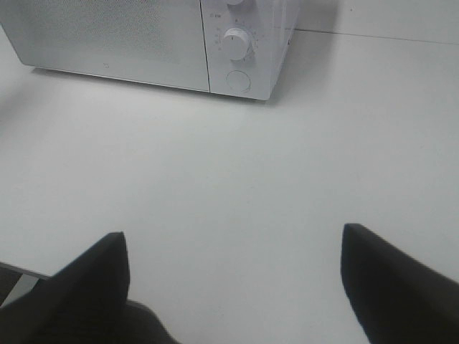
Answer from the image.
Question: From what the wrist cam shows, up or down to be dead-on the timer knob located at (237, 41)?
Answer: In this camera frame, the fingers aim at the timer knob located at (237, 41) once they move up.

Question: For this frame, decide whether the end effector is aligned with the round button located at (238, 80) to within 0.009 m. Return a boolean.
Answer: false

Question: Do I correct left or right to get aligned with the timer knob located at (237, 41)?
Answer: To line up with the timer knob located at (237, 41), the gripper must shift right.

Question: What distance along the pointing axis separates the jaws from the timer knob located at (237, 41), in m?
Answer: To be level with the timer knob located at (237, 41), the gripper must still advance 0.375 m.

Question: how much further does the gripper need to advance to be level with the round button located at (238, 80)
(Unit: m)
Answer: The along-axis distance from the fingertips to the round button located at (238, 80) works out to 0.423 m.

